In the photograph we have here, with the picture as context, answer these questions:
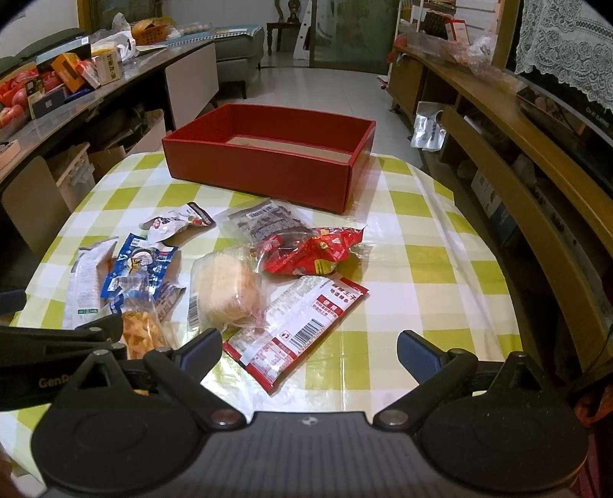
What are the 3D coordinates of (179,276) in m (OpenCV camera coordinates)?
(-0.141, 0.011, 0.289)

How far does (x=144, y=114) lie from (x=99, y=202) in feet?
1.628

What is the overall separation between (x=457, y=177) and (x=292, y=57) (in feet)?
8.451

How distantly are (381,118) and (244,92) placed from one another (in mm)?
769

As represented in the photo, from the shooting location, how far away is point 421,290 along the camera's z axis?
0.286m

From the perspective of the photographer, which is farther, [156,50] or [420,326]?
[156,50]

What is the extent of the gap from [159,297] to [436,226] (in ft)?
1.121

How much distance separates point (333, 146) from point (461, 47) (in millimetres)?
788

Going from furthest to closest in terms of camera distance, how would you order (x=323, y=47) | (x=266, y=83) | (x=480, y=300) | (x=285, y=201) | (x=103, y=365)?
(x=323, y=47) → (x=266, y=83) → (x=285, y=201) → (x=480, y=300) → (x=103, y=365)

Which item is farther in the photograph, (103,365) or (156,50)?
(156,50)

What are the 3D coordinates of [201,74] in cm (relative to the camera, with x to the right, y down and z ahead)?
(-45.7, -81.5, 95.0)

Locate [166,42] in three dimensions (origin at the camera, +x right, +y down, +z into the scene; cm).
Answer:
(-80.3, -125.9, 107.8)

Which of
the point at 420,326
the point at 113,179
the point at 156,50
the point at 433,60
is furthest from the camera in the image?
the point at 156,50

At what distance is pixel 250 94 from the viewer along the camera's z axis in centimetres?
146.3

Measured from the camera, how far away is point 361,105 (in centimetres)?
138.4

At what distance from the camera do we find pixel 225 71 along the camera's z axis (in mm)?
1196

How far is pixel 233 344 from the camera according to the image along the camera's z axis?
242 millimetres

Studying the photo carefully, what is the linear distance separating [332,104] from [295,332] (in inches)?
57.73

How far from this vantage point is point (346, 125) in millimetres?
430

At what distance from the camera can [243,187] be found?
37.3 cm

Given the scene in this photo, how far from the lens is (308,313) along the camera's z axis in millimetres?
256

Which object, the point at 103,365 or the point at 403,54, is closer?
the point at 103,365

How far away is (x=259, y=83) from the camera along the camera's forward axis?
5.363 feet
